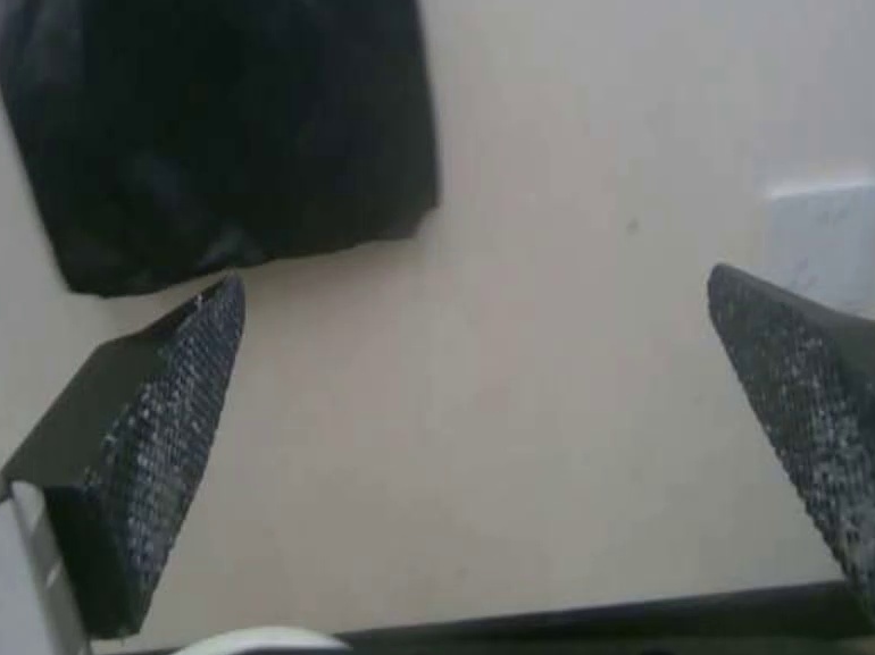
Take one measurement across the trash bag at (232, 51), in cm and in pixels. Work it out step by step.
Physical size ≈ 30.3 cm
Opposite edges: (0, 86), (419, 24)
Size in the image = √((419 - 0)² + (86 - 24)²) = 424 px
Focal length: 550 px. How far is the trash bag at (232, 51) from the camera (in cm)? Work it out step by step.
Depth = focal length × physical size / size in the image = 550 × 30.3 / 424 = 39.3 cm
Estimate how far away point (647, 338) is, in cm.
50.9
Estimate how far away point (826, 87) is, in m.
0.437
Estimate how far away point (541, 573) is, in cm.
60.1
